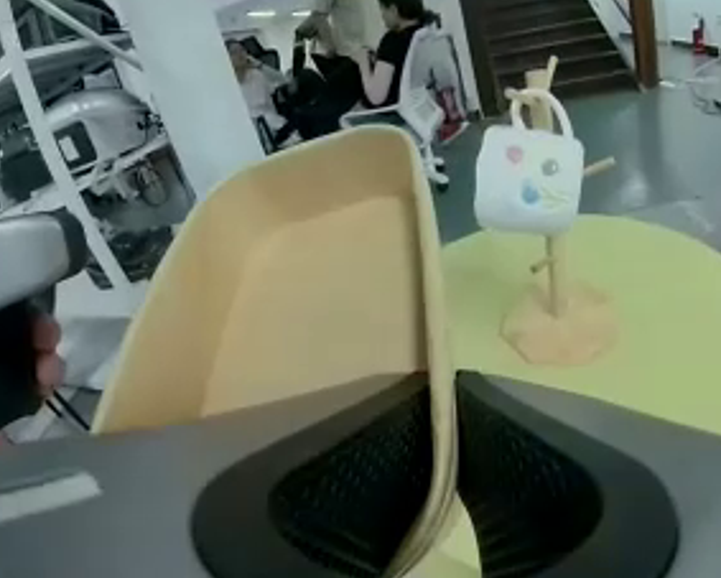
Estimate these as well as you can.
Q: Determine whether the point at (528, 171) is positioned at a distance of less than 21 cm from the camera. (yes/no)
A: No.
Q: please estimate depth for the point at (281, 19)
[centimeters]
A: I'd say 608.2 cm.
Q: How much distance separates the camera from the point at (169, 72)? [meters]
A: It's 1.211 m away.
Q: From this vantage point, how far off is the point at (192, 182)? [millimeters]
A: 1437 mm from the camera.
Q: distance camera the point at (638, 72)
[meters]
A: Roughly 2.122 m.
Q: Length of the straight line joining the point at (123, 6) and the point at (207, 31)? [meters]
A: About 0.322 m, straight-line.
